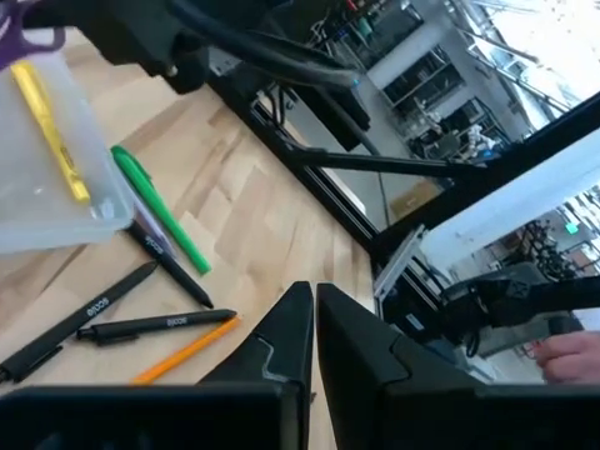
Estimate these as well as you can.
**Question:** In the gripper's own coordinates, how far up or down is the orange pencil at column 178, row 358 from its approach axis?
**Answer:** 12.8 centimetres down

**Question:** Fingertips to the yellow highlighter at column 25, row 74, what's the distance?
**Answer:** about 33.4 centimetres

**Question:** How much should the claw move across and up or down to aim at the pen at column 44, row 348?
**Answer:** 14.1 centimetres left, then 8.4 centimetres down

**Question:** For alignment with the orange pencil at column 178, row 358, would you move the gripper left or right?
**Answer:** left

**Question:** In the direction the gripper is pointing, how far off is the green marker at column 139, row 179?
**Answer:** about 25.9 centimetres

